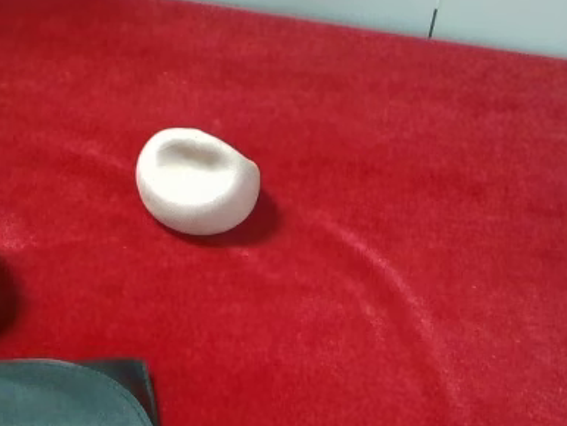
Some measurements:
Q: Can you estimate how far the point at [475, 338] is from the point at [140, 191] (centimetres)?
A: 20.2 centimetres.
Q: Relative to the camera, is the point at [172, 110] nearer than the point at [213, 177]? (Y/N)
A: N.
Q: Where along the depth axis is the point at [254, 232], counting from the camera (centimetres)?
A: 51.7 centimetres.
